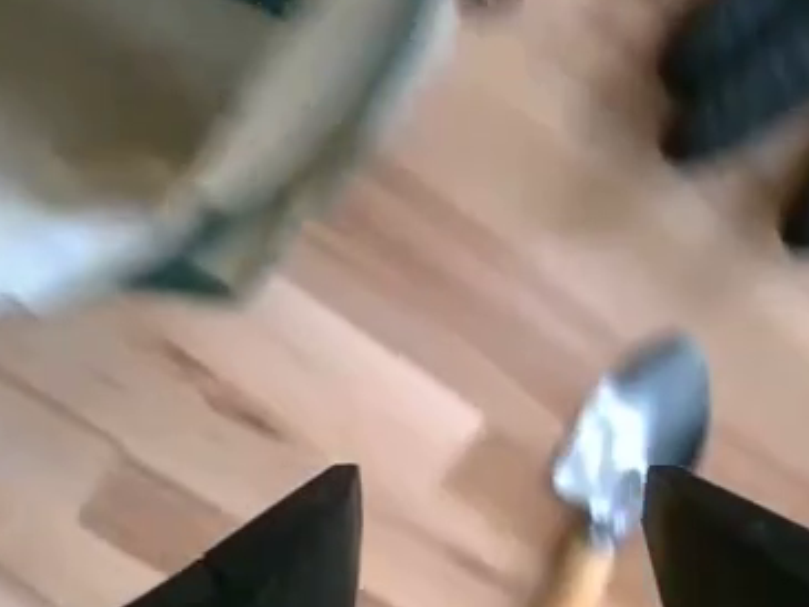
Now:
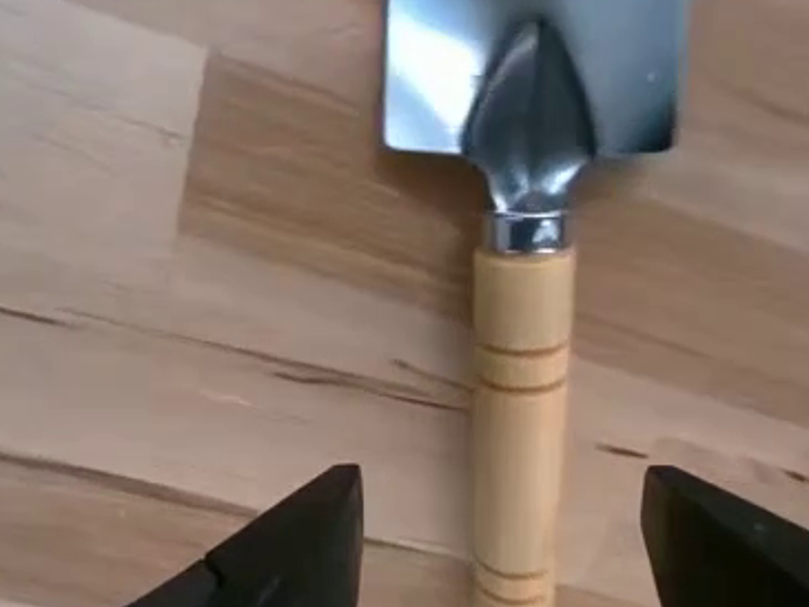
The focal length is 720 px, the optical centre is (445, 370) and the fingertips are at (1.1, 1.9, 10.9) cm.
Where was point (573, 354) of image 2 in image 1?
[600, 601]
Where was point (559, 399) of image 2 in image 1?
out of view
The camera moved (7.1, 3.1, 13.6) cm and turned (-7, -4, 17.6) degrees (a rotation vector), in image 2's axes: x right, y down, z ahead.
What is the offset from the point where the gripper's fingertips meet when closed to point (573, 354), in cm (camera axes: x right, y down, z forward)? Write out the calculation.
In image 1: (600, 601)
Lens distortion: small
With the camera's turn undone = (600, 601) rotated by (7, 4, -17.6) degrees = (697, 448)
Shift in x = 697 - 573 = 124 px
Pixels from centre = 697 - 445 = 252 px
Depth = (focal length × move right - pixels from centre × move ahead) / shift = (720 × 7.1 - 252 × 13.6) / 124 = (5112 - 3427.2) / 124 = 1684.8 / 124 = 13.6 cm
Right of the camera = (x - centre x) × depth / focal length = (573 - 445) × 13.6 / 720 = 2.4 cm
Down from the camera = (y - centre y) × depth / focal length = (354 - 370) × 13.6 / 720 = -0.3 cm
Offset = (right, down, depth) - fingertips = (2.4, -0.3, 13.6) - (1.1, 1.9, 10.9) = (1.3, -2.2, 2.7) cm
Is that point where the fingertips would close? no
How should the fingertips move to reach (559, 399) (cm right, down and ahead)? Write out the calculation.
In image 1: out of view, so can't triangulate
Estimated depth ≈ 13.6 cm
Right of the camera = (x - centre x) × depth / focal length = (559 - 445) × 13.6 / 720 = 2.2 cm
Down from the camera = (y - centre y) × depth / focal length = (399 - 370) × 13.6 / 720 = 0.5 cm
Offset = (right, down, depth) - fingertips = (2.2, 0.5, 13.6) - (1.1, 1.9, 10.9) = (1.1, -1.4, 2.7) cm
Is that point where the fingertips would close? no
